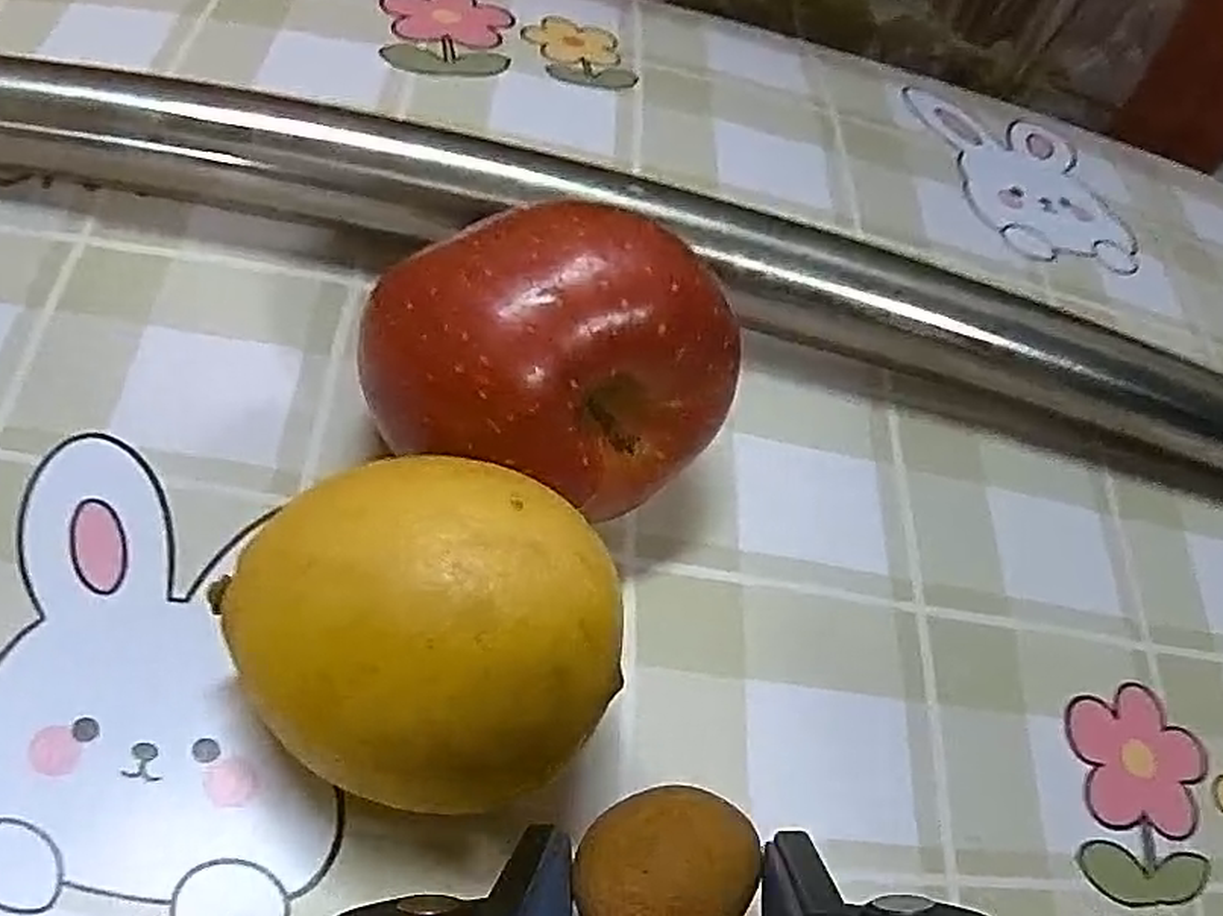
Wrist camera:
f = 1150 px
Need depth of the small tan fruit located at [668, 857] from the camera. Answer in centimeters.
14.5 centimeters

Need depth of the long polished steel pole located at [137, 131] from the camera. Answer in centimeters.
21.4 centimeters

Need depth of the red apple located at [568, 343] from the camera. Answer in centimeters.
18.0 centimeters

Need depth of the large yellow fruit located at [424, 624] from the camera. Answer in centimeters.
15.2 centimeters

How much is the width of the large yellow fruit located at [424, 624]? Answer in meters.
0.055 meters

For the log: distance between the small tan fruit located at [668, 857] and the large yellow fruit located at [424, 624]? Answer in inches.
1.8 inches

